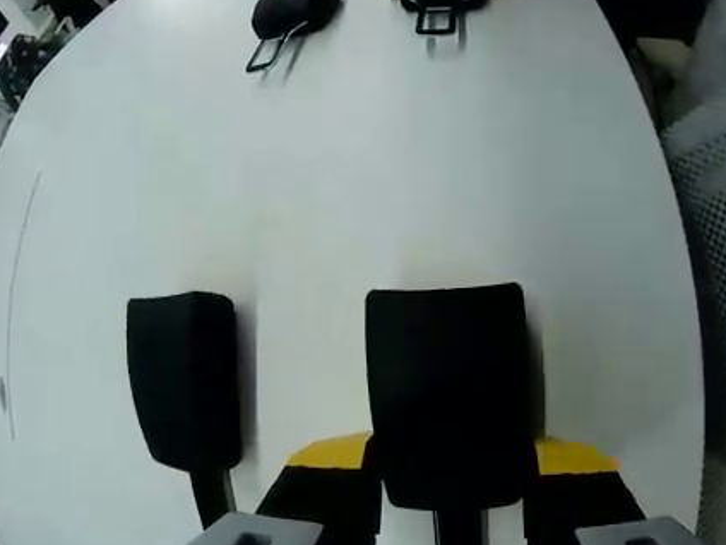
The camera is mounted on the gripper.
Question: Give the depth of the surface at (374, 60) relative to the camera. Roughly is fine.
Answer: 174 mm.

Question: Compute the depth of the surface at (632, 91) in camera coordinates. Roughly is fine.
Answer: 132 mm.

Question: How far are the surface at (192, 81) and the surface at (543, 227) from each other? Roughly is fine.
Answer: 247 mm.

